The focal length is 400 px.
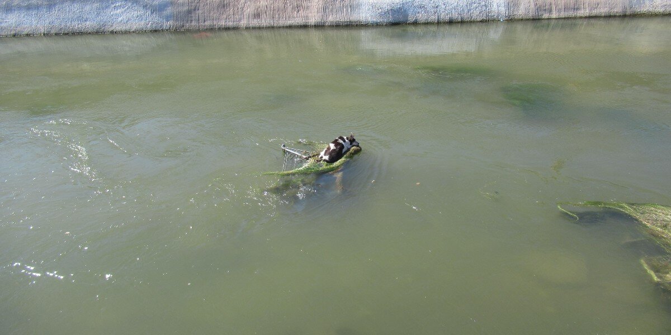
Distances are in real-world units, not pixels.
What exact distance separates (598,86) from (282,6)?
8267mm

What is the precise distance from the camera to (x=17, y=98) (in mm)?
6543

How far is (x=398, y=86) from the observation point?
6.36 meters

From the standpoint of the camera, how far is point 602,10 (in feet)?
35.0

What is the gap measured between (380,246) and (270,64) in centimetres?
575

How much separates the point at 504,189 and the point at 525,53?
17.7 ft

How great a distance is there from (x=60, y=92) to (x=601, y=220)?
7723mm

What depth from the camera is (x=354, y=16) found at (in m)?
11.2

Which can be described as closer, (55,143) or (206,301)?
(206,301)

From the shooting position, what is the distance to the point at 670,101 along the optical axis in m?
5.40

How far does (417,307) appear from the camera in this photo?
258 cm

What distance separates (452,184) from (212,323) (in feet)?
7.84

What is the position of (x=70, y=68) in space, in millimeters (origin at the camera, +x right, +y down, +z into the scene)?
(-5399, -2020, 8211)

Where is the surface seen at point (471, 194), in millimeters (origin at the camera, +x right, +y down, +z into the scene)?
(1215, 238, 3615)

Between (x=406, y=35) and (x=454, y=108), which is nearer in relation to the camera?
(x=454, y=108)

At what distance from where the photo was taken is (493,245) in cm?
305

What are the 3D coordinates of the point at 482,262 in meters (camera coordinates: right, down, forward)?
(1.06, 0.68, 2.91)

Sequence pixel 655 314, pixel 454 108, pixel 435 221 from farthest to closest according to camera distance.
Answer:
pixel 454 108 → pixel 435 221 → pixel 655 314

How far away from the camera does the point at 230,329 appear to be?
248cm

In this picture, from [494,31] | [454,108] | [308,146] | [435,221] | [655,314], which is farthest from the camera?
[494,31]

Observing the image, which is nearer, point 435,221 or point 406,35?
point 435,221

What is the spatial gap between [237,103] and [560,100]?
458 centimetres

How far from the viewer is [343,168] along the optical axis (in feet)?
13.1
